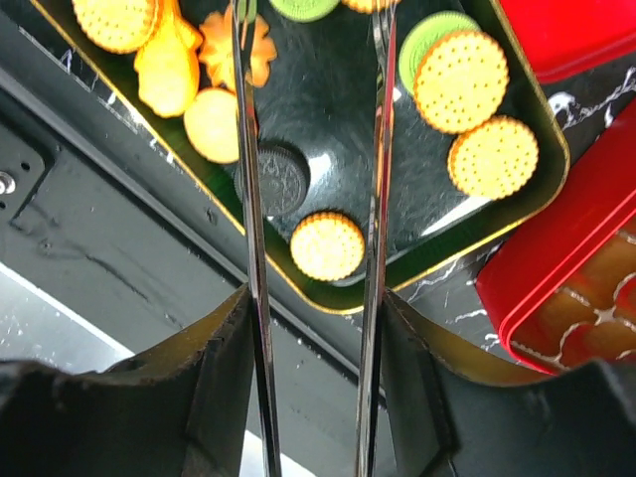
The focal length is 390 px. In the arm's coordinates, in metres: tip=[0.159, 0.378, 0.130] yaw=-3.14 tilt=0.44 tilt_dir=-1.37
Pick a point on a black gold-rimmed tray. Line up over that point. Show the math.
Black gold-rimmed tray: pixel (316, 99)
Spot straight below the gripper: (335, 196)
Offset right in the image ~ -0.012 m
Offset up in the image ~ 0.060 m
Image right, in the arm's axes = (cos(yaw), sin(yaw)) = (cos(-3.14), sin(-3.14)) = (-1.000, -0.002)
Image up, in the arm's axes = (-sin(yaw), cos(yaw)) = (0.002, -1.000)
Move = offset right * image right + offset up * image up = -0.012 * (-1.000, -0.002) + 0.060 * (0.002, -1.000) = (0.012, -0.060) m
Target = tip + move = (0.159, 0.378) + (0.012, -0.060) = (0.171, 0.318) m
Distance to move = sqrt(0.012**2 + (-0.060)**2) = 0.061 m
Lined up to begin with (within 0.02 m)? 0.061 >= 0.02, so no
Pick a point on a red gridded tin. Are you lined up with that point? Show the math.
Red gridded tin: pixel (581, 238)
Spot straight below the gripper: (335, 196)
Offset right in the image ~ 0.133 m
Offset up in the image ~ -0.004 m
Image right, in the arm's axes = (cos(yaw), sin(yaw)) = (cos(-3.14), sin(-3.14)) = (-1.000, -0.002)
Image up, in the arm's axes = (-sin(yaw), cos(yaw)) = (0.002, -1.000)
Move = offset right * image right + offset up * image up = 0.133 * (-1.000, -0.002) + (-0.004) * (0.002, -1.000) = (-0.133, 0.004) m
Target = tip + move = (0.159, 0.378) + (-0.133, 0.004) = (0.026, 0.382) m
Distance to move = sqrt((-0.133)**2 + 0.004**2) = 0.133 m
Lined up (within 0.02 m)? 0.133 >= 0.02, so no
